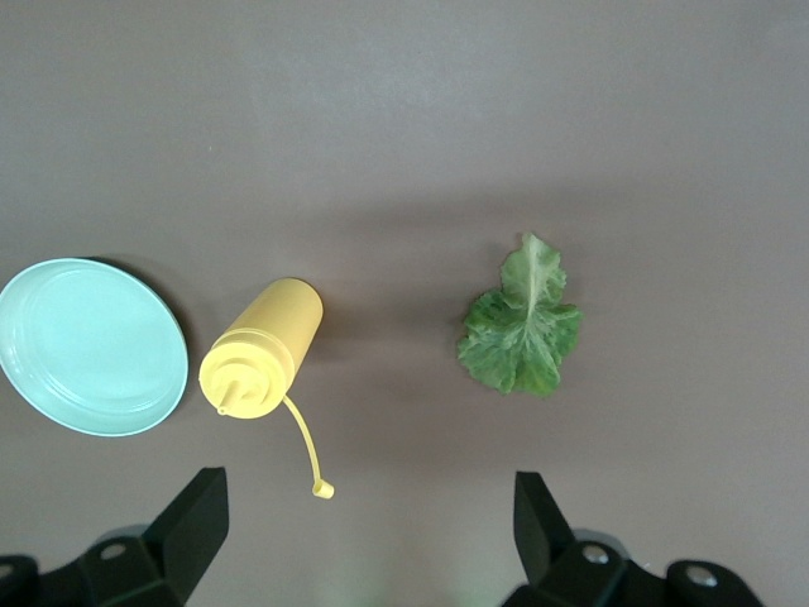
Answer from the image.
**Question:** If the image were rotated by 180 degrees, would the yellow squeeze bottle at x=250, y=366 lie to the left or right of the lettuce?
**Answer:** Right

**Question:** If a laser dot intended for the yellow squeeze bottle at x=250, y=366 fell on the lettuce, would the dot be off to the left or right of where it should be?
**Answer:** Right

